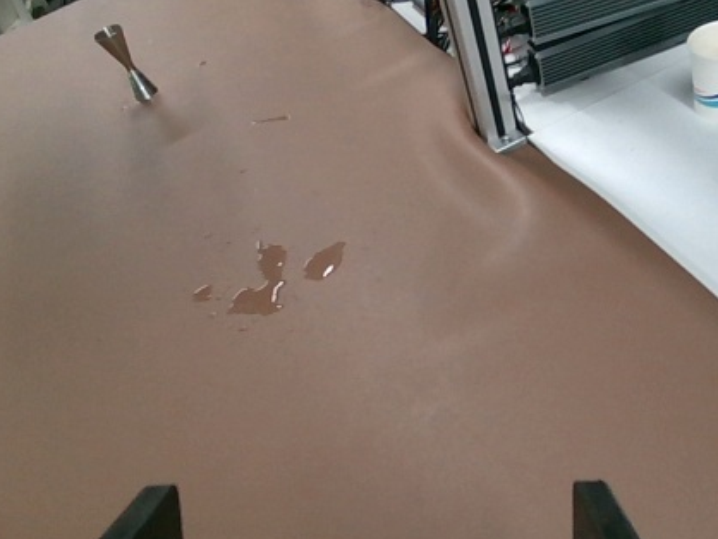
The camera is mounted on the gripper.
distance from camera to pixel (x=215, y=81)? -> Pixel (x=215, y=81) sits about 109.3 cm away.
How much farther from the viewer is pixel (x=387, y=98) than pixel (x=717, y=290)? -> My estimate is 35.0 cm.
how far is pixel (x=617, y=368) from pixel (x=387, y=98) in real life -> I'd say 51.5 cm.
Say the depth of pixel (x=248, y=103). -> Looks like 100.8 cm.
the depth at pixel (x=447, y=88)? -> That's 86.0 cm.
